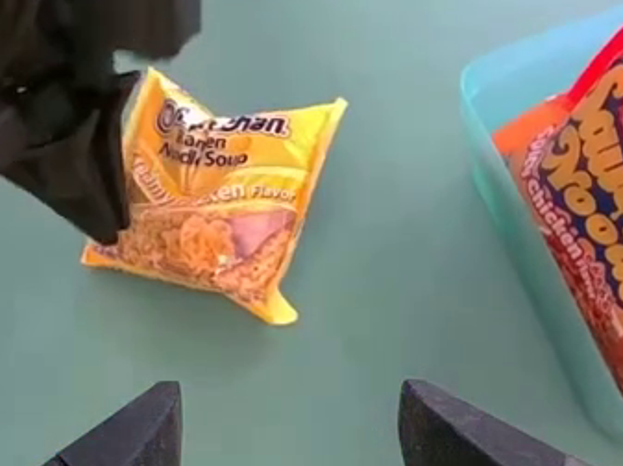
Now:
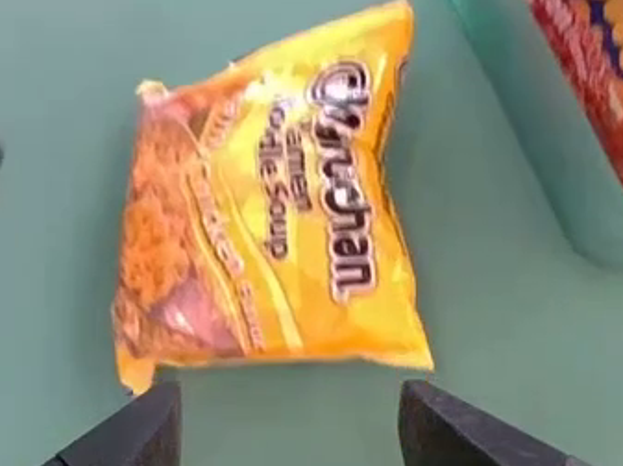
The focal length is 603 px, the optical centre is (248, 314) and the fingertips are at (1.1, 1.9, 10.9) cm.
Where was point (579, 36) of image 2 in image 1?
[587, 266]
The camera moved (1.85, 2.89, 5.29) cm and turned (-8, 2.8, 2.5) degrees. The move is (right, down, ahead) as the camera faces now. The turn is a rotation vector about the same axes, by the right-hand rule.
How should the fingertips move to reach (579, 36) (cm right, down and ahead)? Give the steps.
In image 1: (587, 266)
Lens distortion: small
With the camera's turn undone = (587, 266) rotated by (8, -2.8, -2.5) degrees = (552, 168)
Disparity in y = 168 - 36 = 132 px
Pixels from centre = 168 - 314 = -146 px
Depth = (focal length × move down - pixels from centre × move ahead) / disparity = (603 × 2.89 - (-146) × 5.29) / 132 = (1742.67 - (-772.34)) / 132 = 2515.01 / 132 = 19.1 cm
Right of the camera ≈ 10.7 cm
Down from the camera ≈ -8.9 cm
Offset = (right, down, depth) - fingertips = (10.7, -8.9, 19.1) - (1.1, 1.9, 10.9) = (9.6, -10.8, 8.2) cm
Between the fingers? no
